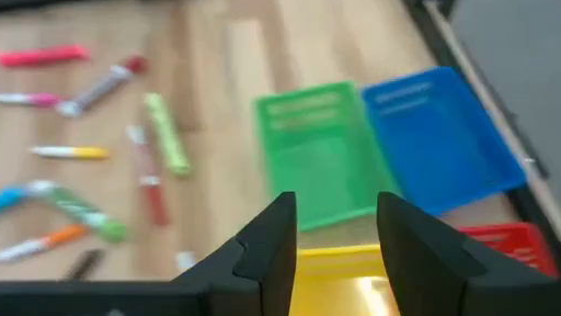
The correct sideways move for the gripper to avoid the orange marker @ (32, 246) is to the right.
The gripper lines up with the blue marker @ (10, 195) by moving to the left.
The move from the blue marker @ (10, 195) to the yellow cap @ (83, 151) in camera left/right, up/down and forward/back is 6 cm to the right, 5 cm up and 3 cm forward.
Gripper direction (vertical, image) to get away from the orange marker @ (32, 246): up.
